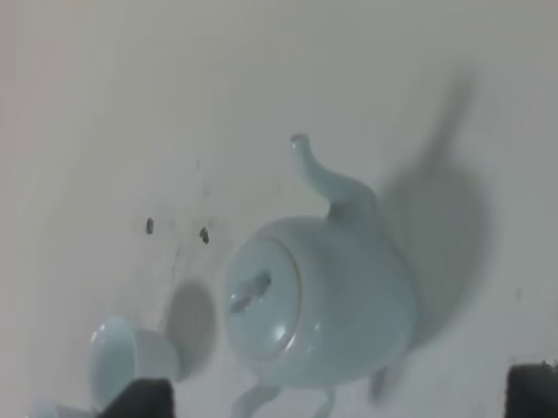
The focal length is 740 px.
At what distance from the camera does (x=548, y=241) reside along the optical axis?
28.5 cm

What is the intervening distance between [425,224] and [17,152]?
49.2 cm

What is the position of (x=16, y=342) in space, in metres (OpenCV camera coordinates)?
(-0.225, 0.116, 0.656)

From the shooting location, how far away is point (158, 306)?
493 millimetres

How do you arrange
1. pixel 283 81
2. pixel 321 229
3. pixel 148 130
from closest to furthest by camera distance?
pixel 321 229 < pixel 283 81 < pixel 148 130

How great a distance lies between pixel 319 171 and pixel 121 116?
1.000 ft

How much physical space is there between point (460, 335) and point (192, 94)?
263 mm

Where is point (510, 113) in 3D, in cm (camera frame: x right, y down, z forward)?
(9.6, -4.0, 30.7)

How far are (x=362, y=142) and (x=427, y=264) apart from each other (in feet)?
0.247

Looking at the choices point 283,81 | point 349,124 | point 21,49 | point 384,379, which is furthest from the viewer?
point 21,49

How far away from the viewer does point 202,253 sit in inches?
18.26

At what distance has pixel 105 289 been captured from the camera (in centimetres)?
55.0

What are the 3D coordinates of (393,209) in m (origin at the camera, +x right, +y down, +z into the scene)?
(0.054, 0.000, 0.348)

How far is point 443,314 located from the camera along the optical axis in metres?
0.318

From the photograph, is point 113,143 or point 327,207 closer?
point 327,207

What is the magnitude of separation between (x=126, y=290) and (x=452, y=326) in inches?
11.01

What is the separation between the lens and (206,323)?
45.0 cm

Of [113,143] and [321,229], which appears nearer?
[321,229]

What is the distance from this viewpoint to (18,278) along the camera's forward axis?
671mm

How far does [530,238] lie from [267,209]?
6.60 inches

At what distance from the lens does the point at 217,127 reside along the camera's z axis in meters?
0.470

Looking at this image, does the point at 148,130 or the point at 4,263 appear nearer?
the point at 148,130

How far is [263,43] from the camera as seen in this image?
445mm
